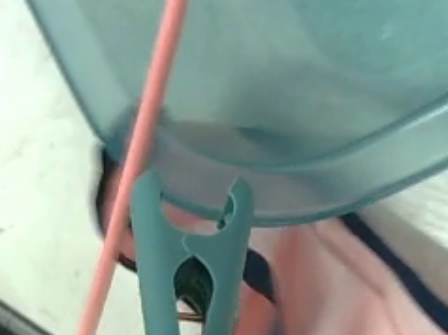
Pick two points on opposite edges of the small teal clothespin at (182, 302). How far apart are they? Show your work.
Actual size: about 1.8 cm
Endpoints: (142, 299), (237, 307)
Apparent size = sqrt((237 - 142)^2 + (307 - 299)^2) = 95 px
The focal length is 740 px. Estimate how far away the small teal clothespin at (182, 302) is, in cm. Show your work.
Depth = focal length * actual size / apparent size = 740 * 1.8 / 95 = 14.0 cm
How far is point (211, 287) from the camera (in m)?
0.141
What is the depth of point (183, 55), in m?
0.314
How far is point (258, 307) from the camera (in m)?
0.276
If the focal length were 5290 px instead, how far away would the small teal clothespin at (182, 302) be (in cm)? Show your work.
Depth = focal length * actual size / apparent size = 5290 * 1.8 / 95 = 100.2 cm
